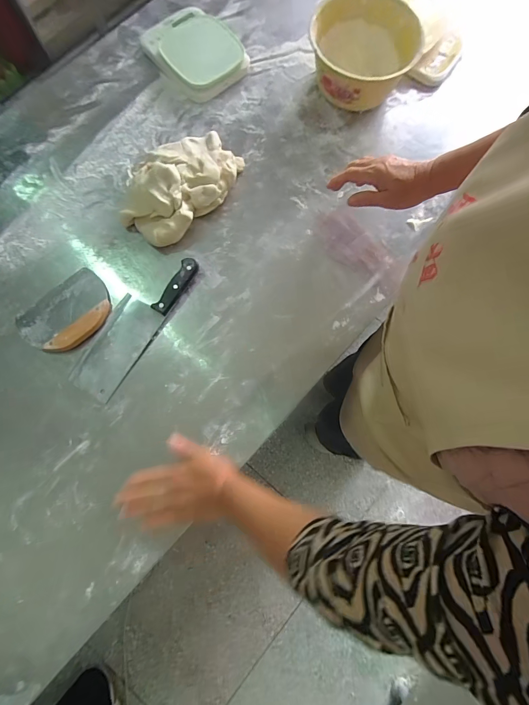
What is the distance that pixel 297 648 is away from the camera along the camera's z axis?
1.150 metres

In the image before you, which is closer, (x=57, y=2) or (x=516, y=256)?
(x=516, y=256)

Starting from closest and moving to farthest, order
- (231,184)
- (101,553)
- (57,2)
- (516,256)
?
(516,256), (101,553), (231,184), (57,2)

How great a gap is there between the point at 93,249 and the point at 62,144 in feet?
0.737

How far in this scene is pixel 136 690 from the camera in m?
1.092

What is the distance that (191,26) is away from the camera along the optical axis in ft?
2.180

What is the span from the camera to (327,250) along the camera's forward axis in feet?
2.015

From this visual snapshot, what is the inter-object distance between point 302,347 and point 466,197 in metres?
0.356

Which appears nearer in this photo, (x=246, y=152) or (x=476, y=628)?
(x=476, y=628)

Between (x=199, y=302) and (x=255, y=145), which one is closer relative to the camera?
(x=199, y=302)

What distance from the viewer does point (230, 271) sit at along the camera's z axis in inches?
23.74

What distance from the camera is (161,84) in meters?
0.661

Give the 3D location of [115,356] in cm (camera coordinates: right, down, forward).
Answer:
(-24.9, 0.6, 56.6)

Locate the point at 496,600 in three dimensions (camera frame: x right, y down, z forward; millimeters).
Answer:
(112, 120, 164)

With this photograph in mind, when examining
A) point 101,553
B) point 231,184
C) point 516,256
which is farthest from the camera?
point 231,184

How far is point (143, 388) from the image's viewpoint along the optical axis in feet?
1.830

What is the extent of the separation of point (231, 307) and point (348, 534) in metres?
0.389

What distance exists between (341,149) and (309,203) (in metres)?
0.131

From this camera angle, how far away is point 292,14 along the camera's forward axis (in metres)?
0.710

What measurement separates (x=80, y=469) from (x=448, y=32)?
1.064 m

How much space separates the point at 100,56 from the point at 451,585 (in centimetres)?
98.8

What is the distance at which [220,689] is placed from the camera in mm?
1110

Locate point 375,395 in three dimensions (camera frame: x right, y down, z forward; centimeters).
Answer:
(18.8, 7.3, 57.3)
